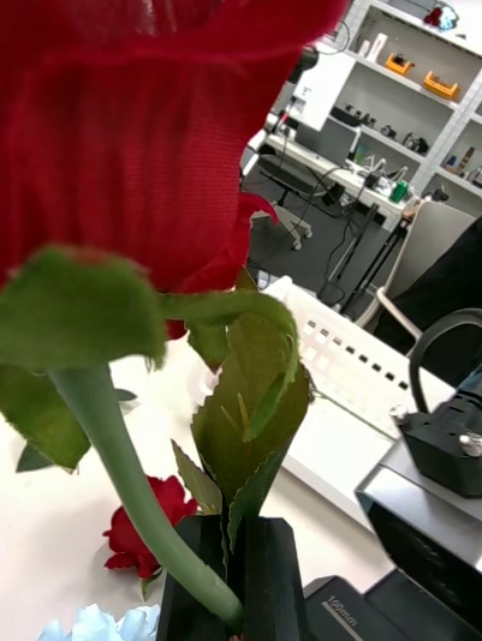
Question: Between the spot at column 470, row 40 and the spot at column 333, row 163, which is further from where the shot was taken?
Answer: the spot at column 470, row 40

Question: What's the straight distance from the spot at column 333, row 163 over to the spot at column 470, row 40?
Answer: 3.15 m

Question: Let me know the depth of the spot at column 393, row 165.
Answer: 5.01 m

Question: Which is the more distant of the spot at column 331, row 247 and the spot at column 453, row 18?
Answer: the spot at column 453, row 18

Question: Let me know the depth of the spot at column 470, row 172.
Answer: 4.78 m

